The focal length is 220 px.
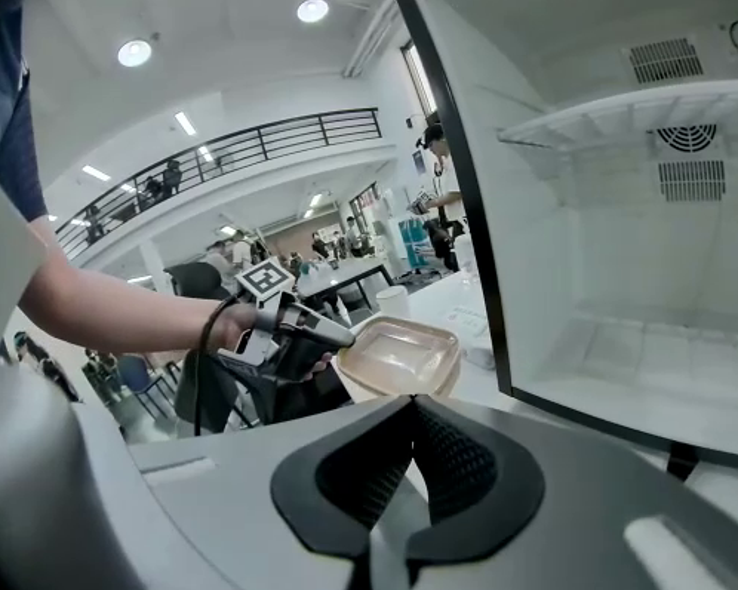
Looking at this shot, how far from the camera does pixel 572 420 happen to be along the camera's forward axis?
15.4 cm

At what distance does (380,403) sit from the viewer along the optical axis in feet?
0.316

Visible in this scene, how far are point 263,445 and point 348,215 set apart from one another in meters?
5.893

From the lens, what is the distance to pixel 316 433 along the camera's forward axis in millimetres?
76

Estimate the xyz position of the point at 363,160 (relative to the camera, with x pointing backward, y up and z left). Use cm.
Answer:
(-407.8, 265.4, 18.1)

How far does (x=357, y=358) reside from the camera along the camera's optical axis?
1.079ft

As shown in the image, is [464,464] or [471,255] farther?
[471,255]

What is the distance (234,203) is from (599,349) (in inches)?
198.96

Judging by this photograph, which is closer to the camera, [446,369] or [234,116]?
[446,369]

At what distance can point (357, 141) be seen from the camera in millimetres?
3925

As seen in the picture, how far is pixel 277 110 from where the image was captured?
3400 millimetres

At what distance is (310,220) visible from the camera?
5618 millimetres

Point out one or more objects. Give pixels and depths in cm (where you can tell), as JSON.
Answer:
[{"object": "open fridge", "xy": [677, 283]}, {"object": "container", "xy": [399, 353], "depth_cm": 30.0}]

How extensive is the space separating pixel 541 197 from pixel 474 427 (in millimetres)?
241

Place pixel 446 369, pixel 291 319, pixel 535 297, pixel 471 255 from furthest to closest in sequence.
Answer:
pixel 471 255 → pixel 291 319 → pixel 446 369 → pixel 535 297

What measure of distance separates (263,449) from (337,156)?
474.9 centimetres

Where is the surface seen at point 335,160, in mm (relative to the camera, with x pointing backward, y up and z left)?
(-3949, 2547, 714)

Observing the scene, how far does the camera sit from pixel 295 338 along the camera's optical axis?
0.326 meters
